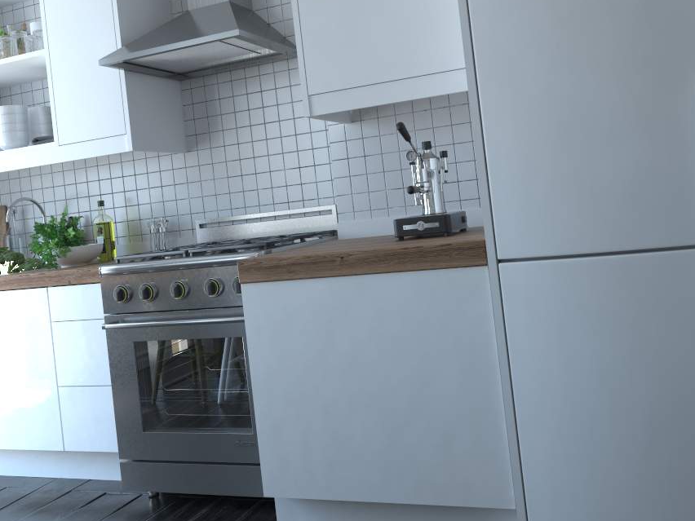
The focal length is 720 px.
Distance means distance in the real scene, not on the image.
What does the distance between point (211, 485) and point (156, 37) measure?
169 cm

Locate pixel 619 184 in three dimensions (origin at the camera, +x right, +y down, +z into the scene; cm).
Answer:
(68, -19, 177)

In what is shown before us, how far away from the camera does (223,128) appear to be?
318cm

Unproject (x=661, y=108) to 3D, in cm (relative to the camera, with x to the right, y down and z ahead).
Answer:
(77, -37, 172)

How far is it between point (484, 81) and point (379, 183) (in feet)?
3.09

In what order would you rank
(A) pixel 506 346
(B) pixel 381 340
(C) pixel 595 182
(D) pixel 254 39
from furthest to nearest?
(D) pixel 254 39
(B) pixel 381 340
(A) pixel 506 346
(C) pixel 595 182

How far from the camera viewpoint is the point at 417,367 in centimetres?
207

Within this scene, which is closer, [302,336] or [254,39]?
[302,336]

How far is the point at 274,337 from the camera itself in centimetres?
224

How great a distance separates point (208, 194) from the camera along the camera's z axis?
325cm

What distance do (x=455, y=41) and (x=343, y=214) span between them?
2.91 ft

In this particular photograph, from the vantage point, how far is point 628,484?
1855 millimetres

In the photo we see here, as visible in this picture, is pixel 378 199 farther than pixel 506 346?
Yes

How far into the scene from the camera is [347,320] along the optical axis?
214 cm

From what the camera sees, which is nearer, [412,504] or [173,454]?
[412,504]

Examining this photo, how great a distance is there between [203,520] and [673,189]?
1.85m

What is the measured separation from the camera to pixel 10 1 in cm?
351

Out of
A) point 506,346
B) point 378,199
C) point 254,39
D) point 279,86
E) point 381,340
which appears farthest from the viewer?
point 279,86

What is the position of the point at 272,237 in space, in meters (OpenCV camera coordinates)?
(-0.31, -0.10, 2.96)

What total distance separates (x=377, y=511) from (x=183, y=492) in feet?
2.60

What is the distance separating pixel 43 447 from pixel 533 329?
2190 millimetres

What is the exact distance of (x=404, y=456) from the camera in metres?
2.11

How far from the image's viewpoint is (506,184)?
6.22 ft
